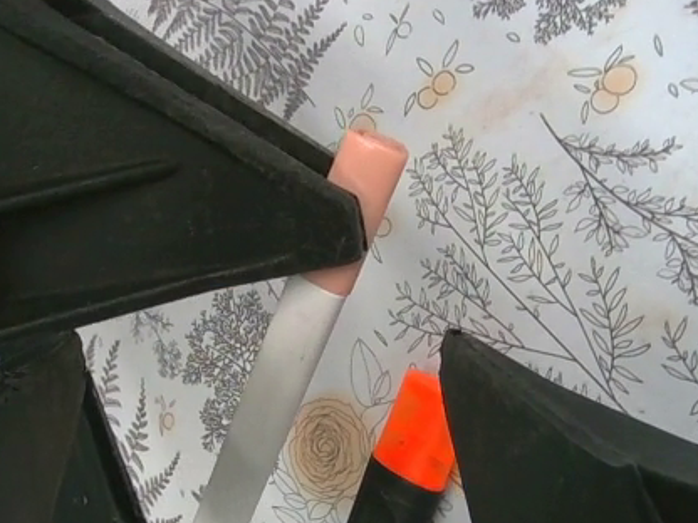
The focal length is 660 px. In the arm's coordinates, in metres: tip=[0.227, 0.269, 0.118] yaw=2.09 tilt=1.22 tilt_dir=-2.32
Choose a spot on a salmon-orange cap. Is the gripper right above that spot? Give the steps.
Salmon-orange cap: at (413, 448)
Spot straight below the gripper: (261, 348)
Offset right in the picture: about -0.009 m, ignoring height (the point only appears right of the landing spot because of the viewpoint)
Offset up in the picture: about -0.025 m
Picture right, in the arm's axes = (cos(yaw), sin(yaw)) = (cos(2.09), sin(2.09)) = (-0.496, 0.868)
Picture up, in the arm's axes = (-sin(yaw), cos(yaw)) = (-0.868, -0.496)
Move = offset right * picture right + offset up * picture up = -0.009 * (-0.496, 0.868) + (-0.025) * (-0.868, -0.496) = (0.026, 0.005) m
Goal = tip + move = (0.227, 0.269) + (0.026, 0.005) = (0.253, 0.274) m
Length of the move = sqrt(0.026^2 + 0.005^2) = 0.026 m
Lined up (within 0.02 m)? 0.026 >= 0.02, so no
